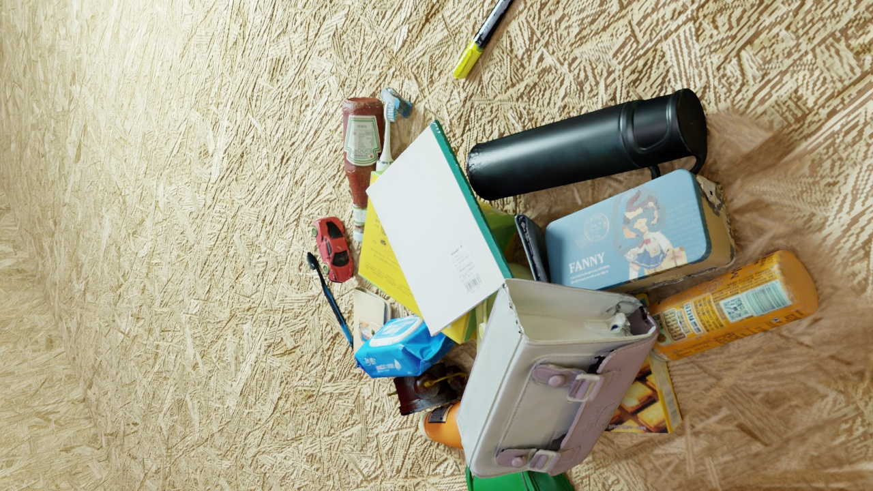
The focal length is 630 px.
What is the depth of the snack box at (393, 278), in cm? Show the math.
Edges: (358, 258), (512, 258)
Physical span parallel to the image plane ≈ 19.7 cm
Apparent span = 512 − 358 = 154 px
Depth = focal length × physical span ÷ apparent span = 630 × 19.7 ÷ 154 = 80.6 cm
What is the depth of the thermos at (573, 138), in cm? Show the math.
Edges: (467, 160), (706, 129)
Physical span parallel to the image plane ≈ 24.5 cm
Apparent span = √((706 − 467)² + (160 − 129)²) = 241 px
Depth = focal length × physical span ÷ apparent span = 630 × 24.5 ÷ 241 = 64.0 cm
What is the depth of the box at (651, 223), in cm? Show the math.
Edges: (548, 266), (726, 209)
Physical span parallel to the image plane ≈ 17.9 cm
Apparent span = √((726 − 548)² + (266 − 209)²) = 187 px
Depth = focal length × physical span ÷ apparent span = 630 × 17.9 ÷ 187 = 60.3 cm
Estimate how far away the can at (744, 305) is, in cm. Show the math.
Edges: (654, 345), (817, 291)
Physical span parallel to the image plane ≈ 15.3 cm
Apparent span = √((817 − 654)² + (345 − 291)²) = 172 px
Depth = focal length × physical span ÷ apparent span = 630 × 15.3 ÷ 172 = 56.0 cm
